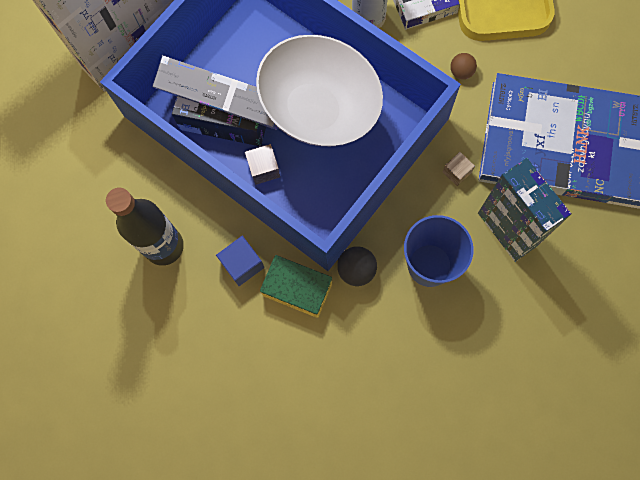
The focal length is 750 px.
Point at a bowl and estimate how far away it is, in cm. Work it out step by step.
Position in the image: (319, 90)
Opposite edges: (257, 90), (381, 90)
Span in the image = 381 - 257 = 124 px
True span ~ 17.3 cm
Distance from the camera = focal length * true span / span in the image = 750 * 17.3 / 124 = 104.6 cm
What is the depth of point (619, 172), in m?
1.083
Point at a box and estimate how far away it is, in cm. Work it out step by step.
Position in the image: (211, 90)
Opposite edges: (158, 72), (262, 107)
Span in the image = sqrt((262 - 158)**2 + (107 - 72)**2) = 110 px
True span ~ 15.9 cm
Distance from the camera = focal length * true span / span in the image = 750 * 15.9 / 110 = 108.4 cm
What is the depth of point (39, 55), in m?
1.191
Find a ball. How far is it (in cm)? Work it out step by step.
Position in the image: (357, 266)
Opposite edges: (337, 266), (376, 266)
Span in the image = 376 - 337 = 39 px
True span ~ 5.4 cm
Distance from the camera = focal length * true span / span in the image = 750 * 5.4 / 39 = 103.8 cm
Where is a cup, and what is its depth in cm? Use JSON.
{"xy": [437, 250], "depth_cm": 109.1}
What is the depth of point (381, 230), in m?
1.105
